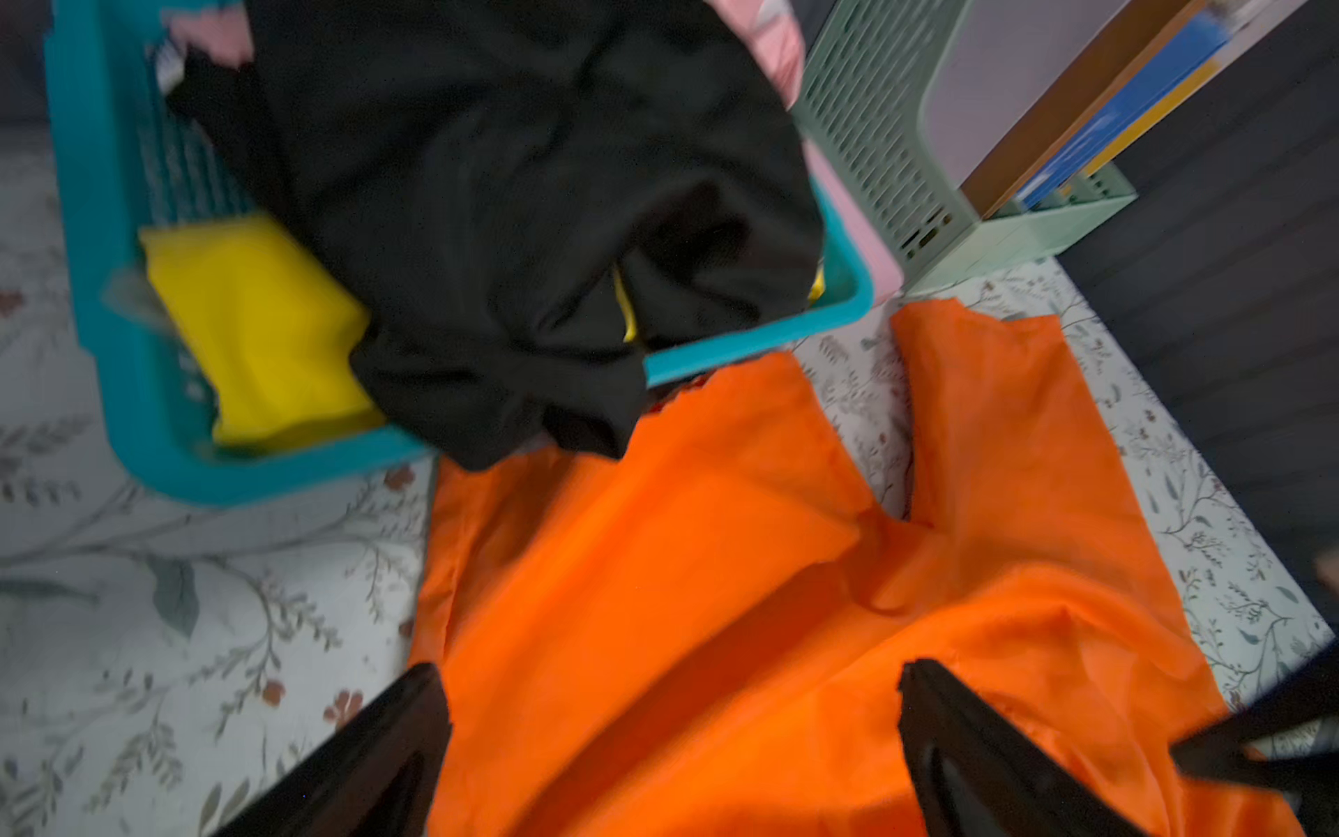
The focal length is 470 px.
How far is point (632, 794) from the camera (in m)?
0.224
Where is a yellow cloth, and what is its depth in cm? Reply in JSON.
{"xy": [252, 325], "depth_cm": 16.1}
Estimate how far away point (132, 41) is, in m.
0.207
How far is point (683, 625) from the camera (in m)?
0.276
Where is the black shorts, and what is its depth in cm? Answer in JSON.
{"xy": [507, 217], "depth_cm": 15.9}
